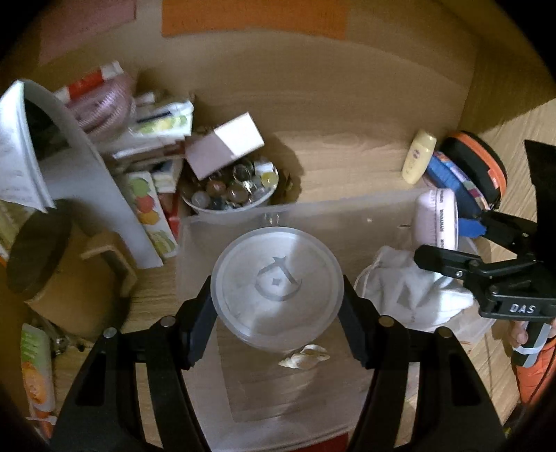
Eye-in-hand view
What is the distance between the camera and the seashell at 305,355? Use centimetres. 14.1cm.
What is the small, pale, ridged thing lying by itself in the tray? It looks like a seashell.
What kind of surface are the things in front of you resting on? They are on a brown wooden surface with a visible grain.
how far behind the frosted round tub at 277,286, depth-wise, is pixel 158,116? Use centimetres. 4.3cm.
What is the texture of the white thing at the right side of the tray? Crumpled and wrinkled
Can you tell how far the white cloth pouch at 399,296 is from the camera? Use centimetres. 12.7cm.
